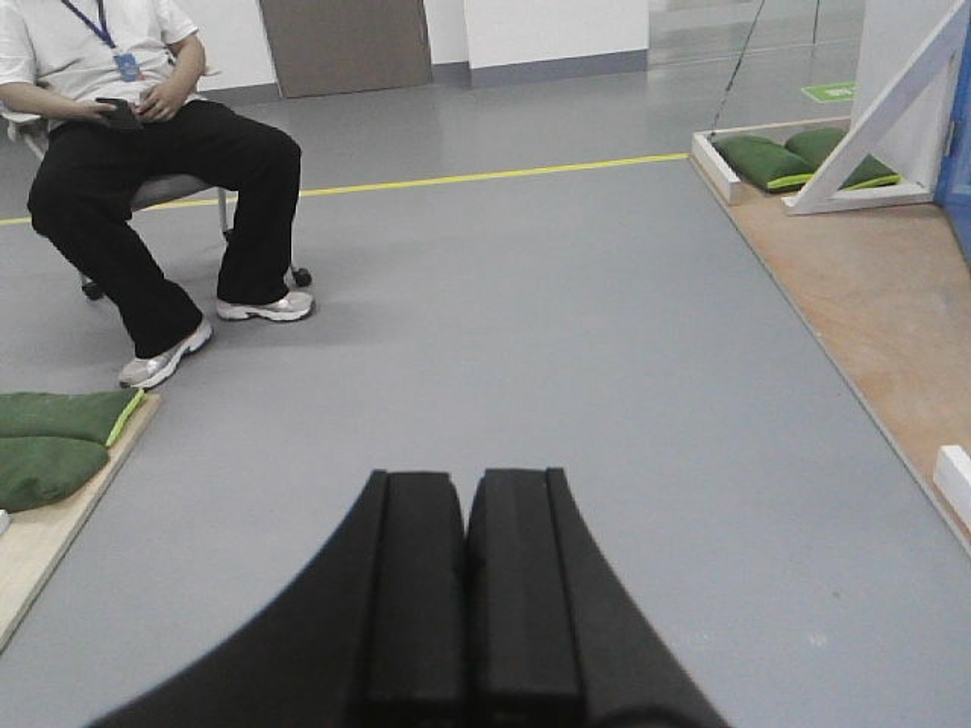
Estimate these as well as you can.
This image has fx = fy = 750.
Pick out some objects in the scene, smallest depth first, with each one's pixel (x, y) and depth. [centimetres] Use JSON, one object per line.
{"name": "green sandbag", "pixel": [35, 472], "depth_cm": 144.3}
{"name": "green sandbag", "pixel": [100, 417], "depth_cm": 162.7}
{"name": "wooden board", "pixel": [886, 291], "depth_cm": 178.8}
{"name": "white sneaker", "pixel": [143, 373], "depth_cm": 181.1}
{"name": "office chair", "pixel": [158, 185], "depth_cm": 188.4}
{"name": "blue lanyard badge", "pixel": [126, 64], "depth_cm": 192.8}
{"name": "white wooden frame", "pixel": [944, 47], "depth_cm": 195.2}
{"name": "white sneaker", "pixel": [296, 305], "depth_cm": 204.5}
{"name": "green sandbag", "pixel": [765, 163], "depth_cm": 238.7}
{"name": "green sandbag", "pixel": [815, 146], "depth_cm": 246.4}

